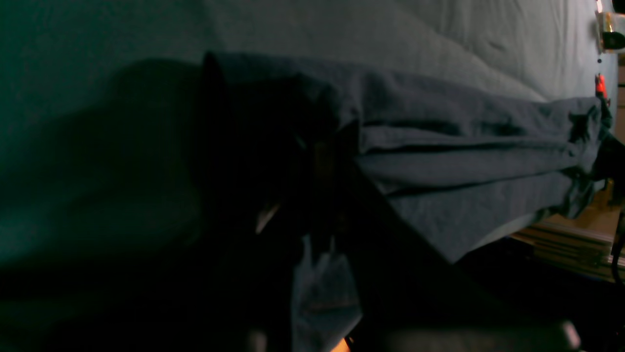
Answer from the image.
- Is the spot at pixel <153, 232> nearer the camera than the spot at pixel <601, 272> is?
- yes
- Tell me how far into the scene the spot at pixel <553, 263> sits, measured from the camera. (Unit: cm) Answer in a sentence.
- The distance from the camera to the spot at pixel <553, 263> comes out to 77.9 centimeters.
- How far is the spot at pixel <564, 250> from where the picture was taken? (Unit: cm) Answer in a sentence.
- Seen from the camera, the spot at pixel <564, 250> lies at a depth of 75.3 centimeters.
- how far is it the spot at pixel <153, 232> to the spot at pixel <601, 272>
(Unit: cm) Answer in a sentence.
- In the real scene, the spot at pixel <153, 232> and the spot at pixel <601, 272> are separated by 103.8 centimeters, point to point.
